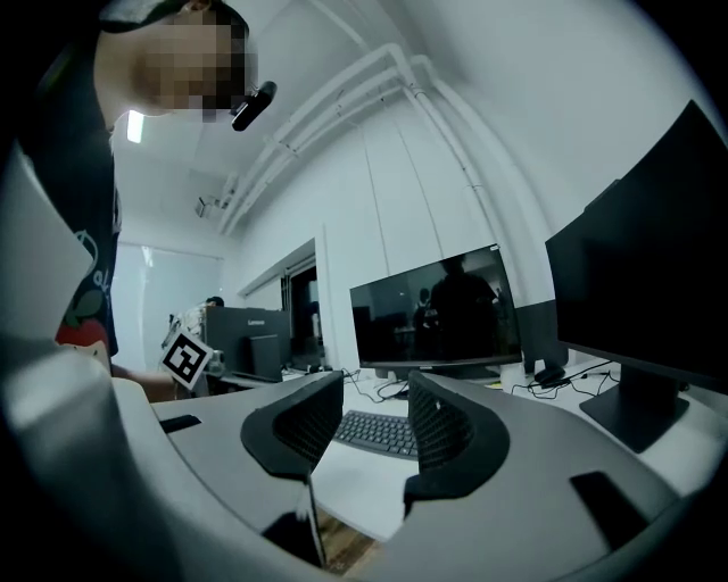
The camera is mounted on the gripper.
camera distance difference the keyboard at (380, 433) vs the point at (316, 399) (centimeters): 27.4
